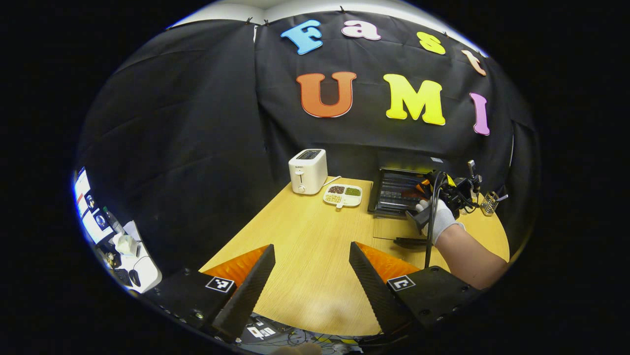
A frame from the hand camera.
**Depth-wise, which is further back, the wooden table @ x=305, y=231 or the white toaster @ x=308, y=171?**
the white toaster

**Which is nearer in depth, point x=299, y=275 or point x=421, y=137?**
point x=299, y=275

**ok so the divided dish @ x=343, y=195 and point x=396, y=251, which one is further away from the camera in this shot**
the divided dish @ x=343, y=195

**hey which is further back, point x=352, y=195 or point x=317, y=136**
point x=317, y=136

**depth of point x=320, y=267
Use mm. No need to be exact. Write numbers in words.**
three hundred thirty-four millimetres

**does the camera sit more than 300 millimetres from point x=369, y=115**
yes

